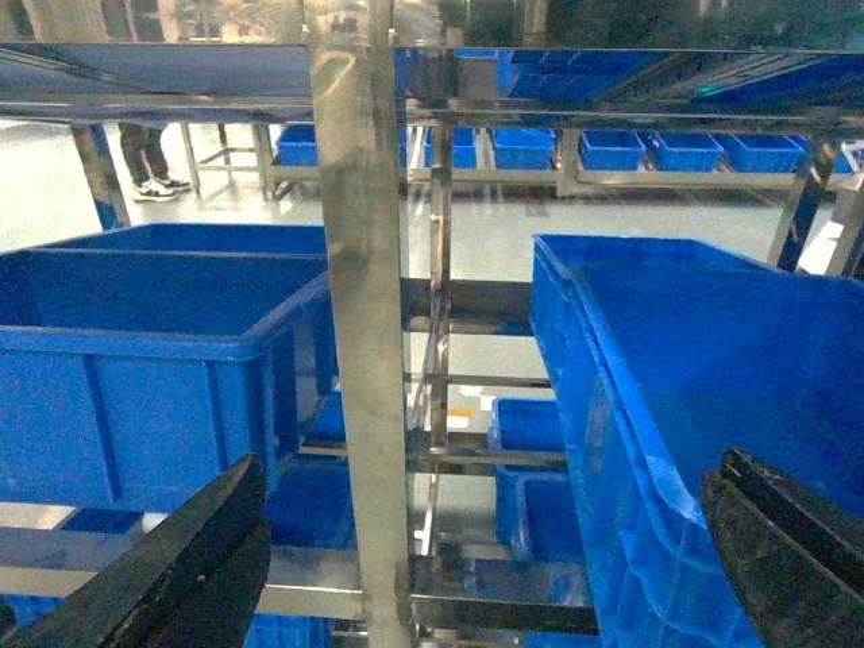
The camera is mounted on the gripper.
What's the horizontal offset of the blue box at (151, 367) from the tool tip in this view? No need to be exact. 24 cm to the left or so.
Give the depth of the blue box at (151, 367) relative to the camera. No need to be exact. 43 cm from the camera.
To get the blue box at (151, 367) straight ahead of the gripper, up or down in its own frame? It's down.
